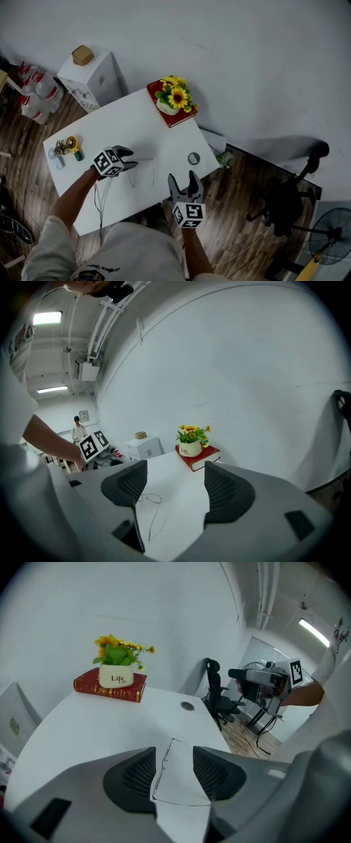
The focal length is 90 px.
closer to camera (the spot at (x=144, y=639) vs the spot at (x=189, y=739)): The spot at (x=189, y=739)
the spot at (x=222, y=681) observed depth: 2436 millimeters
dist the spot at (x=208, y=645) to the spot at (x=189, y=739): 1258 millimeters
